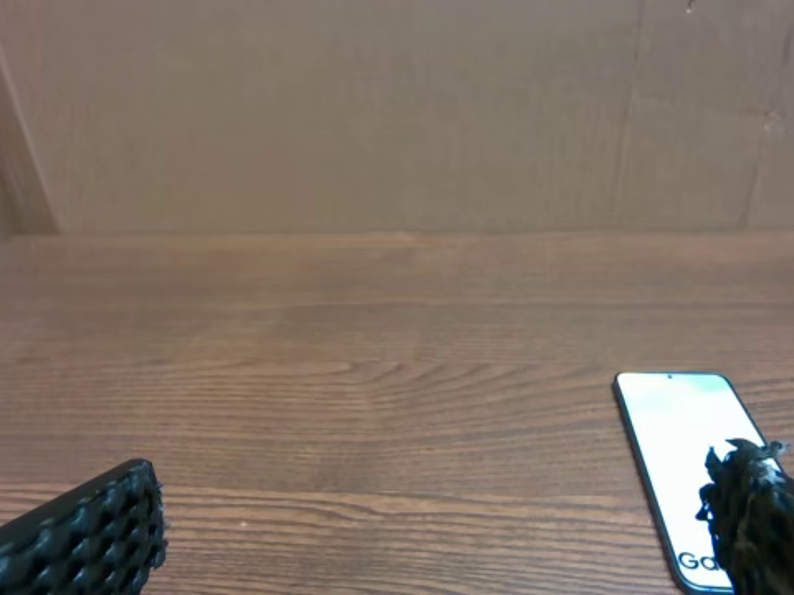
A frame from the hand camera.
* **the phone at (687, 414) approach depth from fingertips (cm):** 19.9
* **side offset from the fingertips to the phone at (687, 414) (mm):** right by 167
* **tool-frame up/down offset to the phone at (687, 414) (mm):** down by 141
